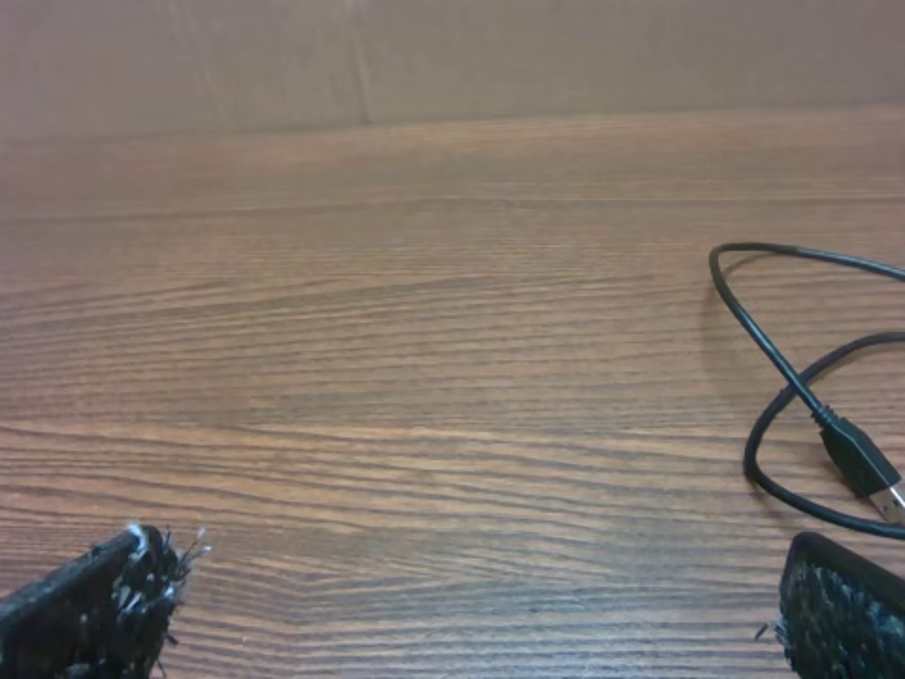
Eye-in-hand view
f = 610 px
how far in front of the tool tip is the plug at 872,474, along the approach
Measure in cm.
11.7 cm
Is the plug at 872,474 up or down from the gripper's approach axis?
Down
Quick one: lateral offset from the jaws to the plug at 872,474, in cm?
Right: 14.6 cm
